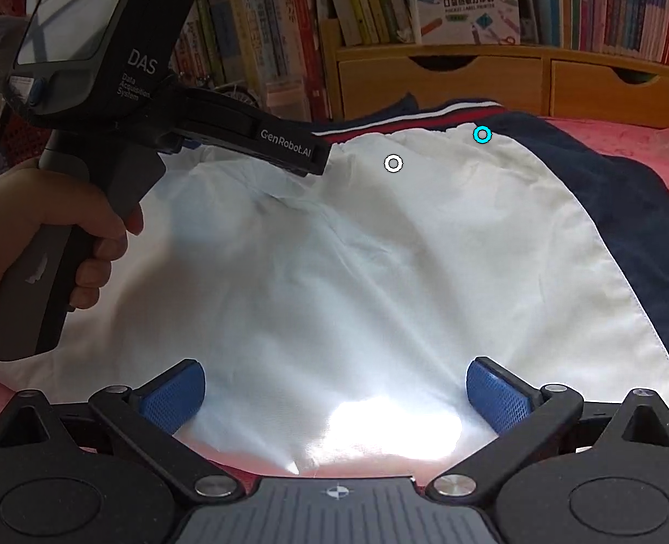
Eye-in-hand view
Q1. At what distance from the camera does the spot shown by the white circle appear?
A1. 24.3 cm

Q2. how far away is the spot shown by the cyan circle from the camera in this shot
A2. 24.6 cm

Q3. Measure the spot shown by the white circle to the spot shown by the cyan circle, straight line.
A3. 6.6 cm

